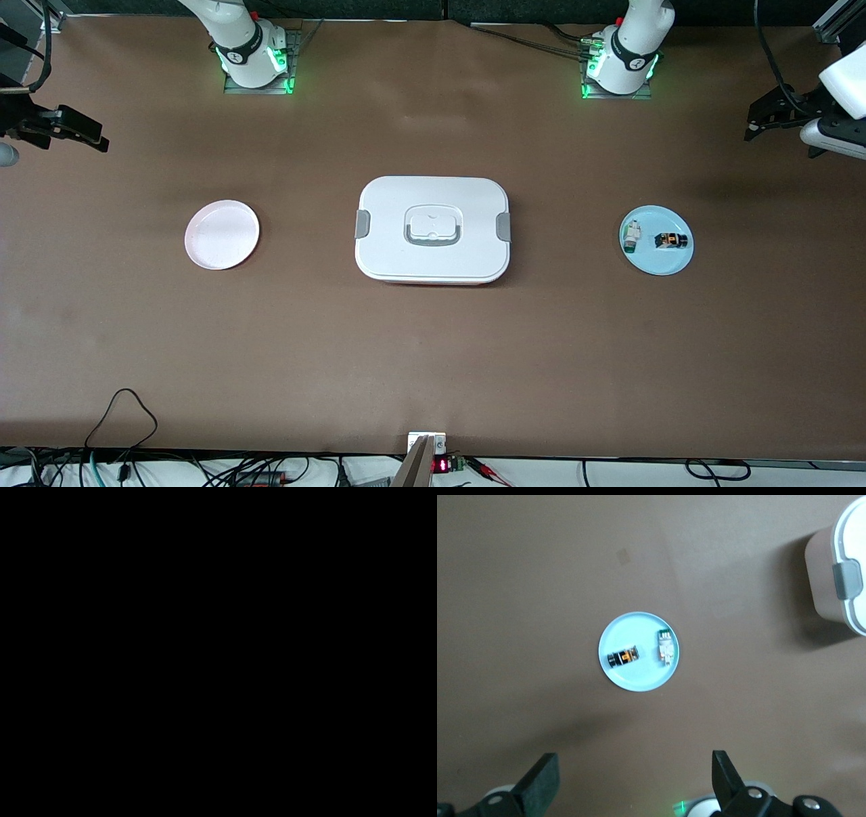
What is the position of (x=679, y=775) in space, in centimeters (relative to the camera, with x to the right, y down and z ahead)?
(6.7, 30.6, 67.8)

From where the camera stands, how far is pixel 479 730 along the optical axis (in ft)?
2.132

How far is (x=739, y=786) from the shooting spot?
4.50 inches

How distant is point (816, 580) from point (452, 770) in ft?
3.222

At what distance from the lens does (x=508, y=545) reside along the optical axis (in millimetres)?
564

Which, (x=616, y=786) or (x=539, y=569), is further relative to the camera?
(x=616, y=786)

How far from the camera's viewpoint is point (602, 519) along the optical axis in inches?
21.85

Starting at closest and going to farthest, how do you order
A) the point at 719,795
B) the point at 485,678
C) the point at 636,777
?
the point at 719,795, the point at 485,678, the point at 636,777

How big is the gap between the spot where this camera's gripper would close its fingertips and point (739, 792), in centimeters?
7.2

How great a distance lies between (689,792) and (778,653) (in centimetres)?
42.5

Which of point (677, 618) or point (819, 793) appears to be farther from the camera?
point (819, 793)

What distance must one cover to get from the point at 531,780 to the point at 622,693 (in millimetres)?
516

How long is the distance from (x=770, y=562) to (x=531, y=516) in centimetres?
53.1

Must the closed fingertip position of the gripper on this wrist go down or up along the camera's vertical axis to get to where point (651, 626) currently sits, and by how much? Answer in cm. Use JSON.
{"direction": "up", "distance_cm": 13.6}

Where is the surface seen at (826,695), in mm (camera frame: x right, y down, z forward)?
(426, 90, 636)

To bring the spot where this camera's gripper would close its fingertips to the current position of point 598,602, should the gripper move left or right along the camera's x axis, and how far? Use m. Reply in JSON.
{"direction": "left", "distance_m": 0.114}

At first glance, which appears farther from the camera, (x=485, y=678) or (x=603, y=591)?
(x=485, y=678)

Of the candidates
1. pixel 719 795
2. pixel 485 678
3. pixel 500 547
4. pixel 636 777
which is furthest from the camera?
pixel 636 777

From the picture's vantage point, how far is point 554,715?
0.642m

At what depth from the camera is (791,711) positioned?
0.644 meters

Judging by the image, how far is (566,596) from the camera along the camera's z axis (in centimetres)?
58.6

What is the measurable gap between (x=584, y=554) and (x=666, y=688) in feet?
1.172

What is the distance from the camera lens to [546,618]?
1.954ft

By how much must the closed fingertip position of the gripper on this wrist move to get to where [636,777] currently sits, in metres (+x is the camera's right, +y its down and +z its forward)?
(-0.033, 0.250, 0.515)

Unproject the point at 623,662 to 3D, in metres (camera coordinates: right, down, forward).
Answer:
(-0.069, 0.008, 0.601)

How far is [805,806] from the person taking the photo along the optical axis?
94 mm

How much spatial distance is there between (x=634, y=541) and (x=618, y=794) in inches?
24.92
